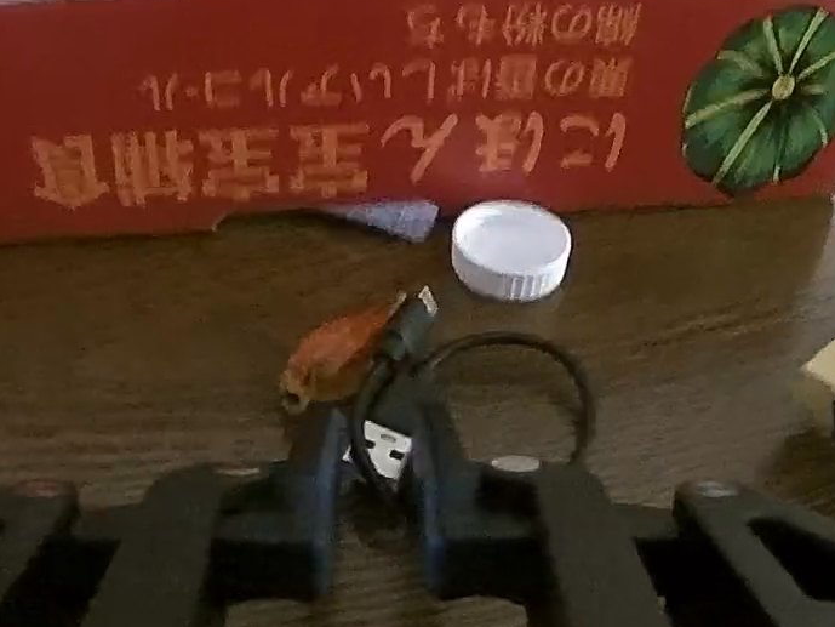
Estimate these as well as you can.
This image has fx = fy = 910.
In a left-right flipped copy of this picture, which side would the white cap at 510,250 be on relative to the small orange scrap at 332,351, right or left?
left
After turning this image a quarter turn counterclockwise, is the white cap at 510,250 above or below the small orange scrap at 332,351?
above
